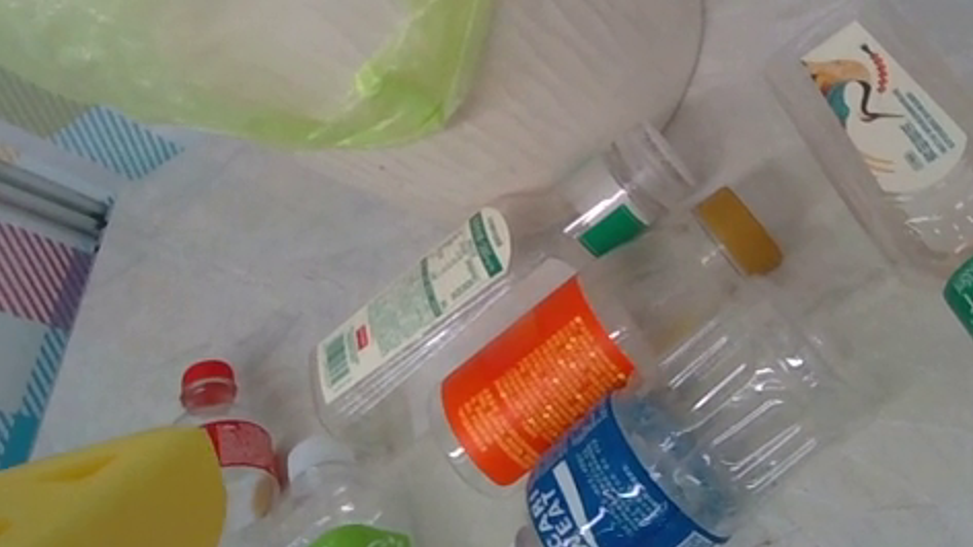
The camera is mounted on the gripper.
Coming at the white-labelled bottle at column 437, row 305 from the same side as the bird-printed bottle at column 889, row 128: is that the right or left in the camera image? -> right
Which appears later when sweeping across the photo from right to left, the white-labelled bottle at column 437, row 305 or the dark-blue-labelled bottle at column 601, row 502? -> the white-labelled bottle
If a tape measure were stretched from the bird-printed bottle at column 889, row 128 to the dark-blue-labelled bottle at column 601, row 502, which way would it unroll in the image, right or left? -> left
